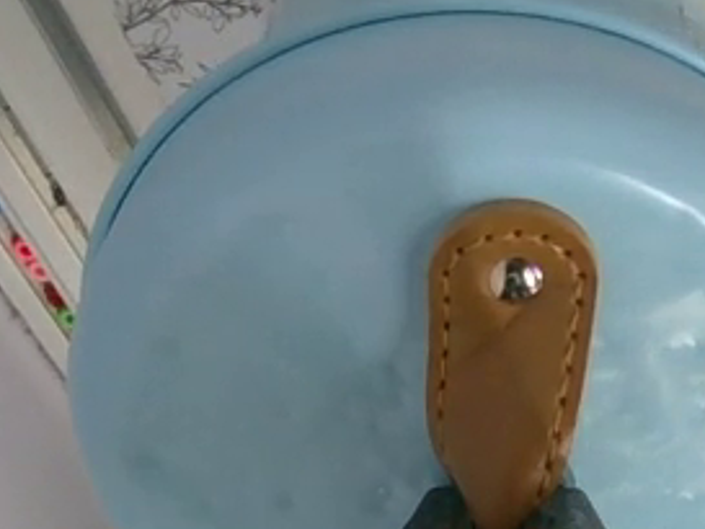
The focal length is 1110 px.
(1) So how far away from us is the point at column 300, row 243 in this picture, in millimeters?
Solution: 127 mm
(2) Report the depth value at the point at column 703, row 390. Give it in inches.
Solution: 5.1 in
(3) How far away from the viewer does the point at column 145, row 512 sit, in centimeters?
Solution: 14.5 cm
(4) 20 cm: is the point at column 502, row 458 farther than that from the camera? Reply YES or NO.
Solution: NO
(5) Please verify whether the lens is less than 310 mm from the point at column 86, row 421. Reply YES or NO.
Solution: YES
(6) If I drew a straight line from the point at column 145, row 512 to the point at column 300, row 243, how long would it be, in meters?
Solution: 0.043 m
